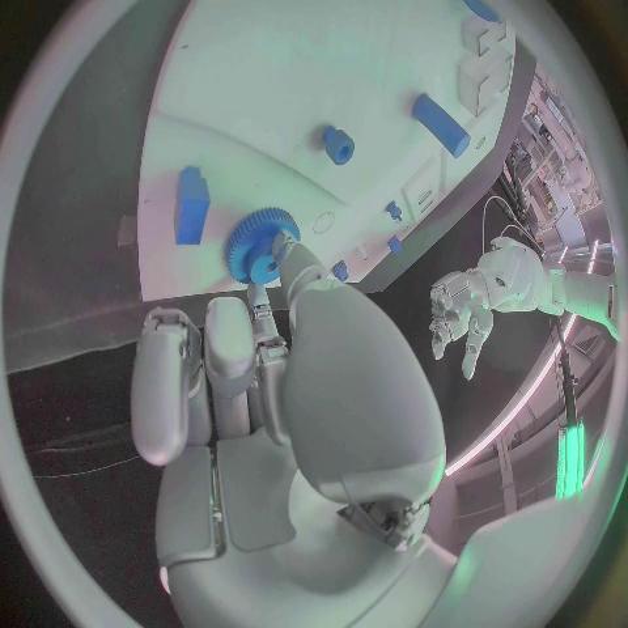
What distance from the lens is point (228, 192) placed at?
8.5 cm

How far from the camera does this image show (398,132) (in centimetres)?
8.7

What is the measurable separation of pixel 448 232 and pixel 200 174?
809 mm

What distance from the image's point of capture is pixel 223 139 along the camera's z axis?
0.198 ft

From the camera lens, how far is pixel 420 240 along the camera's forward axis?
1.345 ft

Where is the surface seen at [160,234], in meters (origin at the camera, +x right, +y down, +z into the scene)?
(-0.087, -0.037, 0.077)

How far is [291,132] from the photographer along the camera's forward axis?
0.064 metres

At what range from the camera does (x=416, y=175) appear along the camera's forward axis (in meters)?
0.155

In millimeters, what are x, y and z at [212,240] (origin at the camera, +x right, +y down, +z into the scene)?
(-65, -40, 105)

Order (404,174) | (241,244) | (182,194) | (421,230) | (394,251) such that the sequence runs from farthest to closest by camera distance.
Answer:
(421,230) → (394,251) → (404,174) → (241,244) → (182,194)

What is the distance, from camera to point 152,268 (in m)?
0.089

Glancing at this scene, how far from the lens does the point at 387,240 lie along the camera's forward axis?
28.0 centimetres

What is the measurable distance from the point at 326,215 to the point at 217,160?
0.102m

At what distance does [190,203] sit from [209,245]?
2.21 inches

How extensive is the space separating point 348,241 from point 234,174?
0.527ft

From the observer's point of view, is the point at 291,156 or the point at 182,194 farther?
the point at 291,156

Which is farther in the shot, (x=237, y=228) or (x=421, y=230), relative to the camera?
(x=421, y=230)

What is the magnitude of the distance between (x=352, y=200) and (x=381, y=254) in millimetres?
221

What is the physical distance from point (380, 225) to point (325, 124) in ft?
0.590

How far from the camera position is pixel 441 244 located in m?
0.589

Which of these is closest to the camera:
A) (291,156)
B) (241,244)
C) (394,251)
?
(291,156)

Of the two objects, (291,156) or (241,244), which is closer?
(291,156)

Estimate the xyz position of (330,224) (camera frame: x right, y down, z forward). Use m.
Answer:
(0.022, -0.070, 0.163)
